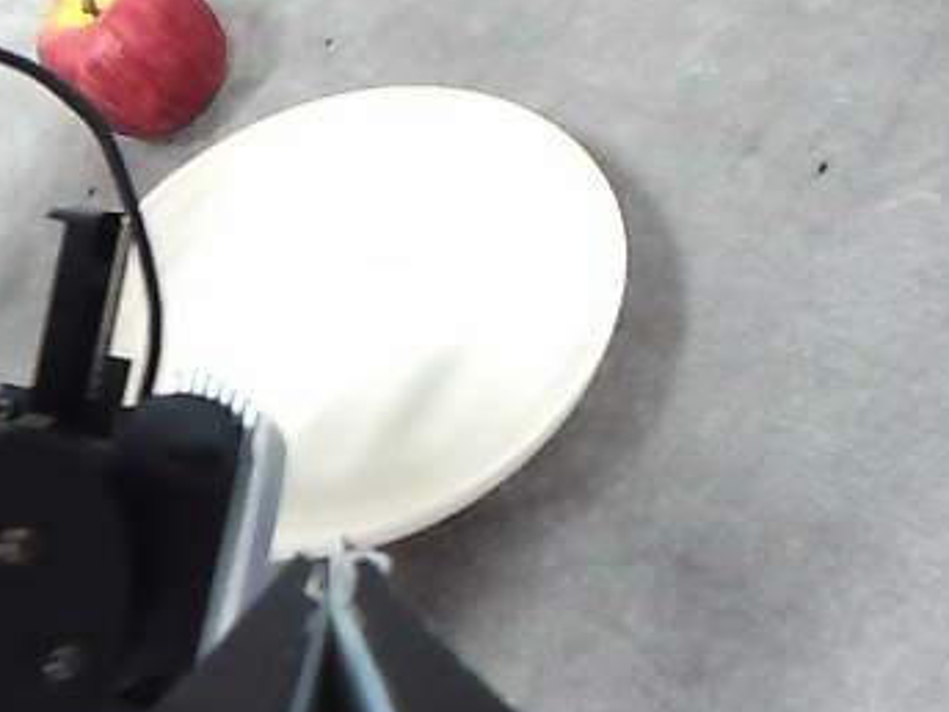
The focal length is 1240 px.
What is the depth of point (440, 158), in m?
0.468
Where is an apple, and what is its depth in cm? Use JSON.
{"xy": [131, 34], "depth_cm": 49.4}
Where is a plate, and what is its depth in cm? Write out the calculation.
Pixel: (393, 263)
Endpoints: (235, 391), (595, 166)
Span in the image = sqrt((595 - 235)^2 + (391 - 166)^2) = 425 px
Actual span: about 15.3 cm
Depth = focal length * actual span / span in the image = 1240 * 15.3 / 425 = 44.6 cm
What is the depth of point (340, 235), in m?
0.474
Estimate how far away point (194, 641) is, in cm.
20.8
